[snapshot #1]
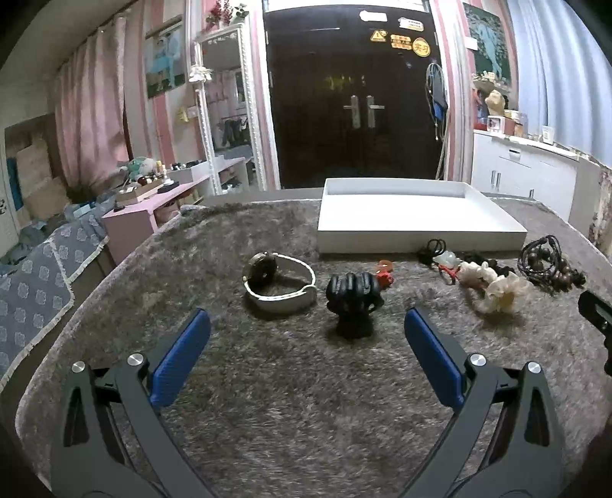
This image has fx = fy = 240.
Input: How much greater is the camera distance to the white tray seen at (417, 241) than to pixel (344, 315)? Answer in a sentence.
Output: Compared with pixel (344, 315), the white tray seen at (417, 241) is farther from the lens by 7.3 centimeters.
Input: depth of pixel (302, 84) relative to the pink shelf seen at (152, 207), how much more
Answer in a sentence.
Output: The front-to-back separation from the pink shelf seen at (152, 207) back to pixel (302, 84) is 53.7 centimeters.
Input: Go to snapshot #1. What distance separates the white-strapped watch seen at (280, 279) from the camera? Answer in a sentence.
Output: The white-strapped watch seen at (280, 279) has a depth from the camera of 26.9 centimeters.
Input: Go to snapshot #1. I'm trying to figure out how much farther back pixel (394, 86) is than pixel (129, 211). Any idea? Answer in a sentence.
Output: Measured from the camera, pixel (394, 86) sits behind pixel (129, 211) by 45.4 centimeters.
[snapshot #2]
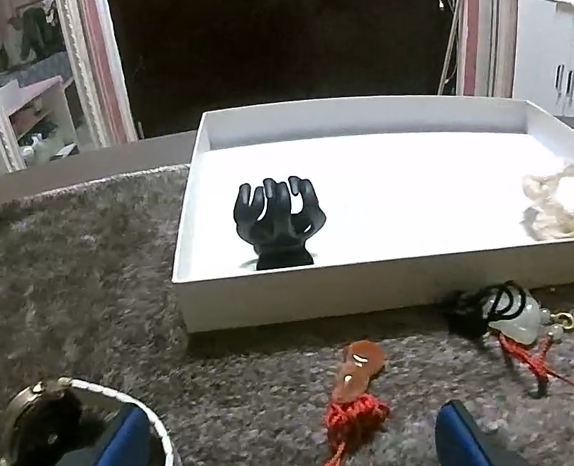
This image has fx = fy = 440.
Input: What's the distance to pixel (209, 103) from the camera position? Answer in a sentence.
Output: Pixel (209, 103) has a depth from the camera of 181.4 centimeters.
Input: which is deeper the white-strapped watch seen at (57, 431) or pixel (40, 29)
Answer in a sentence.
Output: Comparing pixel (40, 29) and the white-strapped watch seen at (57, 431), the more distant object is pixel (40, 29).
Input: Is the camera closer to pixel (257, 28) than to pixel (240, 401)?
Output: Nope
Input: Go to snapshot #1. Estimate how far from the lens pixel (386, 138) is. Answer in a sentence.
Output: The camera depth at pixel (386, 138) is 170.5 centimeters.
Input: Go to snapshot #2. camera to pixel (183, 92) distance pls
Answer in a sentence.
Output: The distance between the camera and pixel (183, 92) comes out to 177.1 centimeters.
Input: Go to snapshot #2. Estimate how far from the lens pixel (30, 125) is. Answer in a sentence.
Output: Along the camera's viewing axis, pixel (30, 125) is 181.9 centimeters out.
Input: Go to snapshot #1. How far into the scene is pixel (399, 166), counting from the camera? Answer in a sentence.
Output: In camera coordinates, pixel (399, 166) has a depth of 180.2 centimeters.
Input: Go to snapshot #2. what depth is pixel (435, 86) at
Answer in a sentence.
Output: The z-distance from the camera to pixel (435, 86) is 185.7 centimeters.
